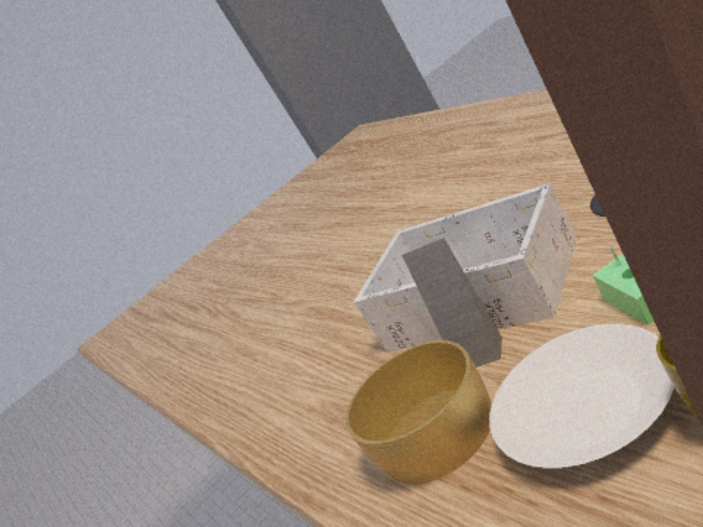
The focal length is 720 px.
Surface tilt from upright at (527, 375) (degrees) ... 55
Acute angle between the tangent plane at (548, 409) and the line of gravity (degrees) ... 89
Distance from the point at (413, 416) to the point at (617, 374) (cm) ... 21.9
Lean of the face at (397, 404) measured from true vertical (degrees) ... 9
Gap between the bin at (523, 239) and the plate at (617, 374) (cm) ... 7.1
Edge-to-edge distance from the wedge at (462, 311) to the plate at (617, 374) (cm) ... 6.4
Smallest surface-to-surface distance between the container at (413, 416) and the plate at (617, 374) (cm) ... 0.8
